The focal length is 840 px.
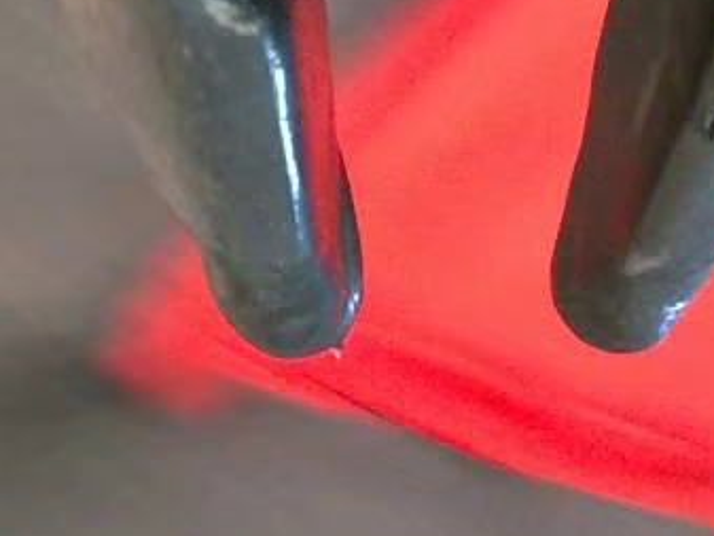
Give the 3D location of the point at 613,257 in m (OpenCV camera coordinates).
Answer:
(0.025, -0.001, 0.079)

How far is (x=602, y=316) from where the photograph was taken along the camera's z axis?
87 mm

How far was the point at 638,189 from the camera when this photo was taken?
0.071 m

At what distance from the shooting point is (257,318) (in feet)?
0.293

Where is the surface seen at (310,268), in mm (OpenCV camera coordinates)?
(-4, 0, 82)

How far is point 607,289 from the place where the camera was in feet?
0.266

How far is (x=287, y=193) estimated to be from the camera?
70 millimetres

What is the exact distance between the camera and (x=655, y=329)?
9.2cm

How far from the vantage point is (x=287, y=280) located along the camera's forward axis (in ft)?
0.272

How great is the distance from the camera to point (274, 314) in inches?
3.51

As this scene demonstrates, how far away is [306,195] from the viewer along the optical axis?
72mm

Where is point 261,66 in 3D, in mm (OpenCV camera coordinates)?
(-6, -14, 60)
